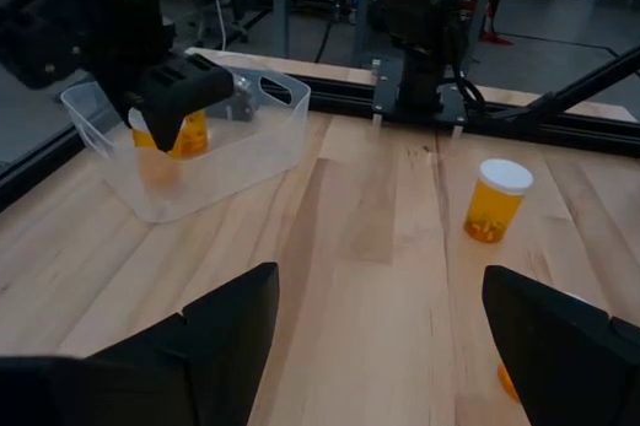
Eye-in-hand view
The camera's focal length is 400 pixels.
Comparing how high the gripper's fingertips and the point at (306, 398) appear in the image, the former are higher.
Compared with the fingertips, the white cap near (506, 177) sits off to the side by 12.1 cm to the right.
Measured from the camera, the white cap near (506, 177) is 34.0 cm away.
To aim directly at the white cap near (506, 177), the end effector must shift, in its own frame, down.
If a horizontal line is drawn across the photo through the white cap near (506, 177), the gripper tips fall below it.
